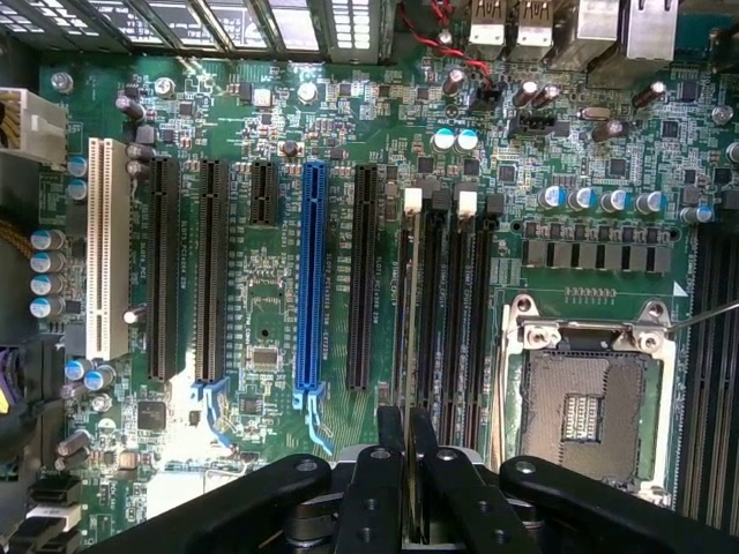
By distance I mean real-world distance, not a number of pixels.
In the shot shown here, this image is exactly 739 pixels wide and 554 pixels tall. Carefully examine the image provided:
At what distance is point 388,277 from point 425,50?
0.094 metres

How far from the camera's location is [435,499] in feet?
0.314

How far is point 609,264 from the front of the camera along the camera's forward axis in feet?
0.602

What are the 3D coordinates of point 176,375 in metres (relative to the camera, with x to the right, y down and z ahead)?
(-0.082, 0.040, 0.192)

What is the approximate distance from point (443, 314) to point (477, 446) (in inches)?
2.28

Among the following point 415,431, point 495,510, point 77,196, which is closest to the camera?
point 495,510

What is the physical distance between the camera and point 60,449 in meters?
0.181

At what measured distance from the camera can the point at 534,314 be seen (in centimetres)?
18.9

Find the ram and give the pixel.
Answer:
[409,379]

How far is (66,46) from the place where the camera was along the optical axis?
180mm

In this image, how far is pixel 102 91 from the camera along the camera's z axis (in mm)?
185

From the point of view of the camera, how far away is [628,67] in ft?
0.541

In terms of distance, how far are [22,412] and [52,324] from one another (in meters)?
0.057

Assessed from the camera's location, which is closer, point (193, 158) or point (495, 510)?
point (495, 510)

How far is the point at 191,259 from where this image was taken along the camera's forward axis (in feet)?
0.621

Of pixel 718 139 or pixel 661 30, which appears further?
pixel 718 139

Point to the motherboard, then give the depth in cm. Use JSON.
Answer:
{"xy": [277, 345], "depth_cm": 19.2}

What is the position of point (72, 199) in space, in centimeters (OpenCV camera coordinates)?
(-12.1, -3.4, 18.4)

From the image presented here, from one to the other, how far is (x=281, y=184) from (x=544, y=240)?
0.364 feet
